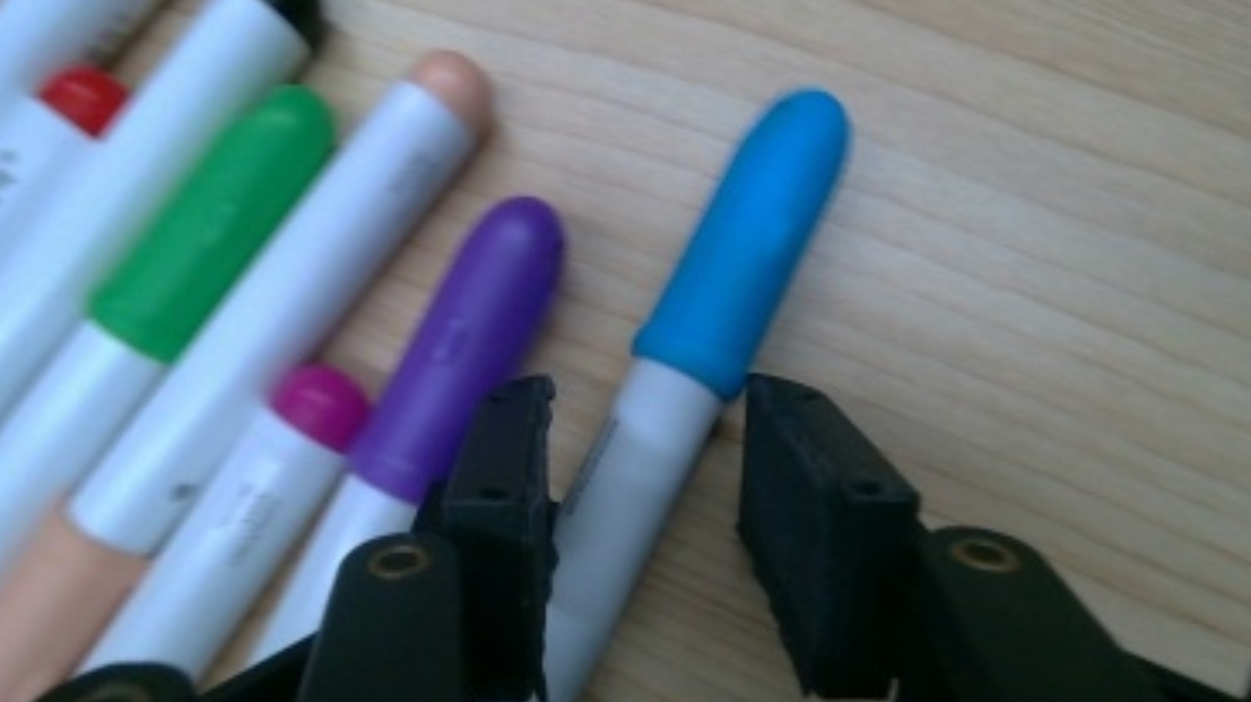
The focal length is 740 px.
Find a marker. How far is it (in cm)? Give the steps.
Position in the image: (700, 340)
Opposite edges: (611, 420), (693, 461)
Size in the image = sqrt((693 - 611)^2 + (461 - 420)^2) = 92 px
True size: about 1.3 cm
Distance = focal length * true size / size in the image = 740 * 1.3 / 92 = 10.5 cm
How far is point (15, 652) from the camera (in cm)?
10.4
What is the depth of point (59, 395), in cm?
10.9
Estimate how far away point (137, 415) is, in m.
0.110
